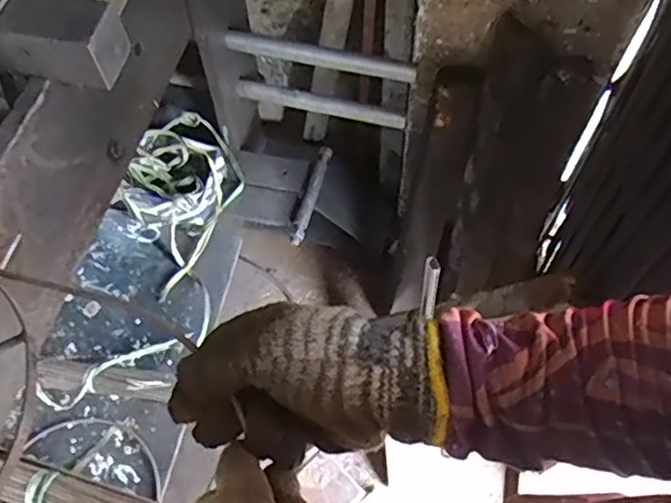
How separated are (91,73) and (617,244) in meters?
0.862

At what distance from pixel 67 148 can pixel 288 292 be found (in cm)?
89.6

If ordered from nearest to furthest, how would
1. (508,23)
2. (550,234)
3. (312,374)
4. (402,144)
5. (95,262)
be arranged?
1. (312,374)
2. (508,23)
3. (95,262)
4. (402,144)
5. (550,234)

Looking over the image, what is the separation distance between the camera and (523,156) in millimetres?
1031

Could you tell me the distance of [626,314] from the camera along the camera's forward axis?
352mm

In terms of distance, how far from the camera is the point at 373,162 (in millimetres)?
1441

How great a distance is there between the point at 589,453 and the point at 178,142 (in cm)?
91.6

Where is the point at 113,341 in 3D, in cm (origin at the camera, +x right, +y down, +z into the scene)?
(-35.3, 14.4, 100.1)

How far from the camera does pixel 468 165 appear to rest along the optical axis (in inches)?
41.08

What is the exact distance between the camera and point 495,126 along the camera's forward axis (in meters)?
0.953

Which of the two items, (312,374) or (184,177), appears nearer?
(312,374)

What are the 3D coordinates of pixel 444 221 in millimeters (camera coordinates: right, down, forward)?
(204, -56, 1186)

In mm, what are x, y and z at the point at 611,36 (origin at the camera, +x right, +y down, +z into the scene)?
(398, -310, 909)

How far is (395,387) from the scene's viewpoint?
35.0 cm

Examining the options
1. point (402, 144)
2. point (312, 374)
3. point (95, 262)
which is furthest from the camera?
point (402, 144)

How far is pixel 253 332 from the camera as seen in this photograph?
0.392m

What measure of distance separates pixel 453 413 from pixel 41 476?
0.746 meters

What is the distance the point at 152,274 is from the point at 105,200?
40.9 centimetres

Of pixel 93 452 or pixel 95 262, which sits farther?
pixel 95 262

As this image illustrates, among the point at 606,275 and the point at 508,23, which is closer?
the point at 508,23

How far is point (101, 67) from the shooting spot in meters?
0.490

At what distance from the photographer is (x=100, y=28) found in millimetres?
481

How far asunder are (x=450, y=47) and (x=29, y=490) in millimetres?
888
